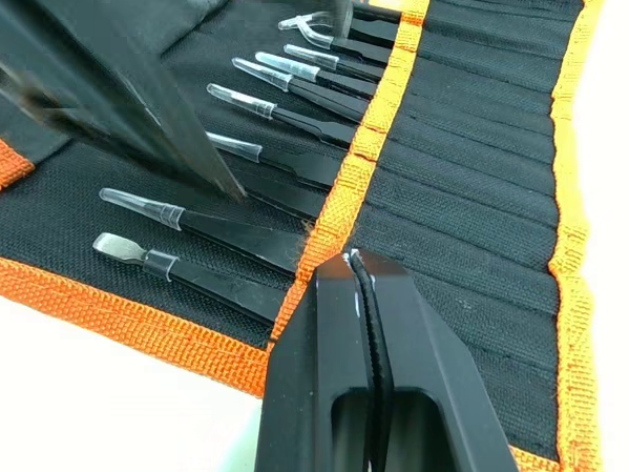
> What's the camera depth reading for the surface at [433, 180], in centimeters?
12.6 centimetres
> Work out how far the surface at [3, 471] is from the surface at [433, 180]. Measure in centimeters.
12.6 centimetres
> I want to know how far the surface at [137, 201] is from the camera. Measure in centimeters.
11.3 centimetres
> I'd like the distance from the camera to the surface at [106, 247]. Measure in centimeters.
10.5 centimetres
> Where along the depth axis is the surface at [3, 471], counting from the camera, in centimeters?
8.4 centimetres
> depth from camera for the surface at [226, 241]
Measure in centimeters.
10.9 centimetres
